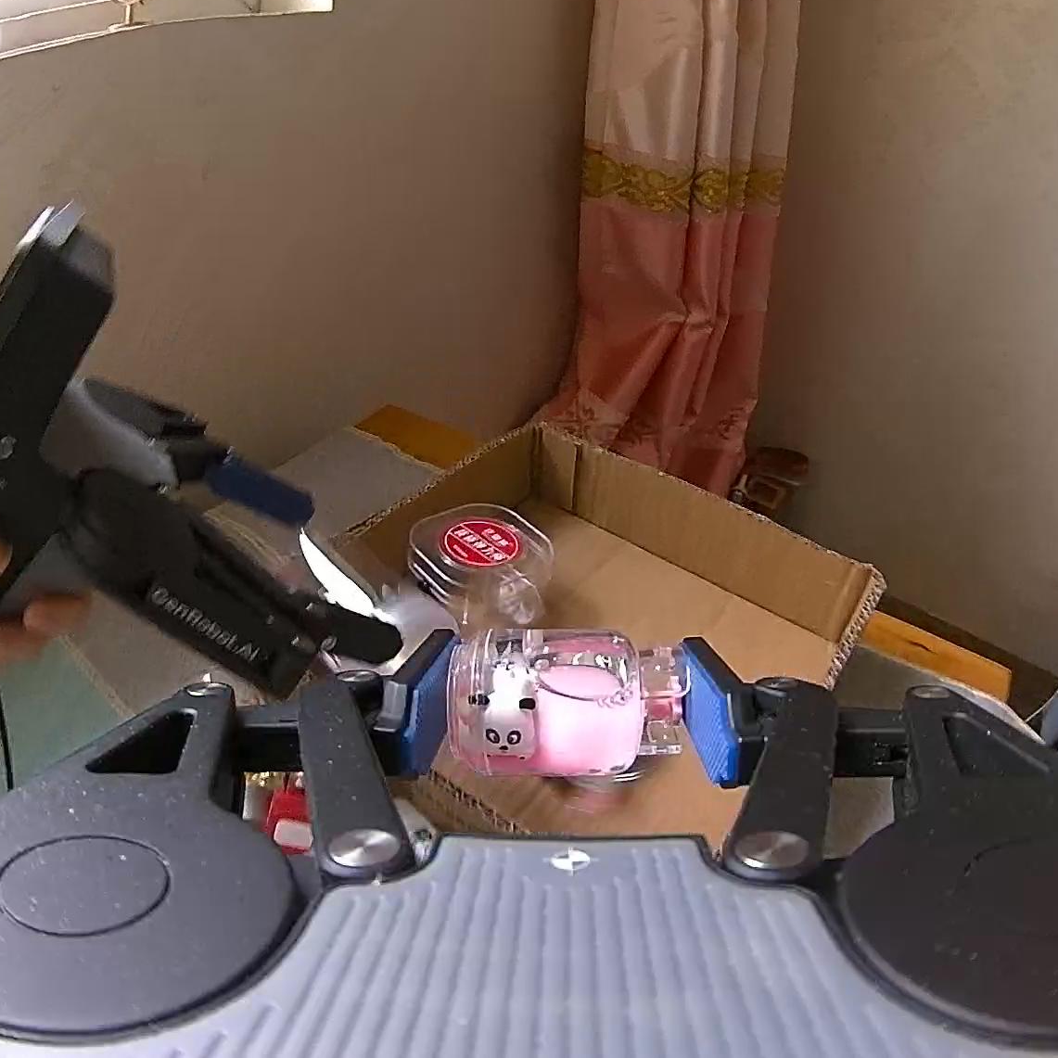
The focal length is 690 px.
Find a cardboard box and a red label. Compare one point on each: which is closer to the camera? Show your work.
Cardboard box: pixel (663, 562), depth ≈ 45.6 cm
Red label: pixel (478, 541), depth ≈ 38.9 cm
Depths: 38.9 < 45.6
Closer: red label
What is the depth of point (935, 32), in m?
0.693
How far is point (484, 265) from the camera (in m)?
0.742
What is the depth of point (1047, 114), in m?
0.656
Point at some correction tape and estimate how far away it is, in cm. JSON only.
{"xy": [549, 704], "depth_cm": 11.8}
